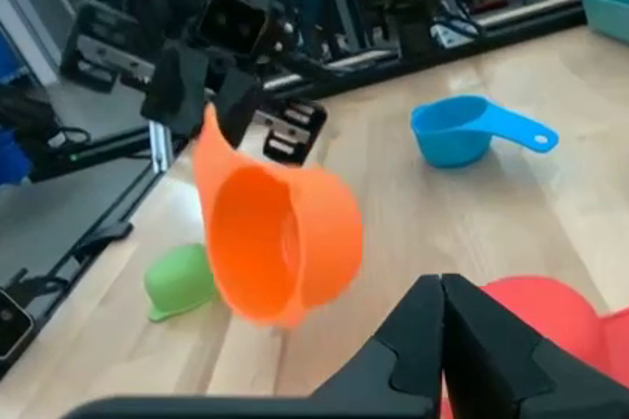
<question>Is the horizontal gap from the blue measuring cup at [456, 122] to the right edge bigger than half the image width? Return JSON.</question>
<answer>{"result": "no"}</answer>
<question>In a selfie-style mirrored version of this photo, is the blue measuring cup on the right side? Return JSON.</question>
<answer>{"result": "no"}</answer>
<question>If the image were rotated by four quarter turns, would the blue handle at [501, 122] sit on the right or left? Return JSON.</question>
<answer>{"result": "right"}</answer>
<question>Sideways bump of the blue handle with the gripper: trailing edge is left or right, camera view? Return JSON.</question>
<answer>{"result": "left"}</answer>
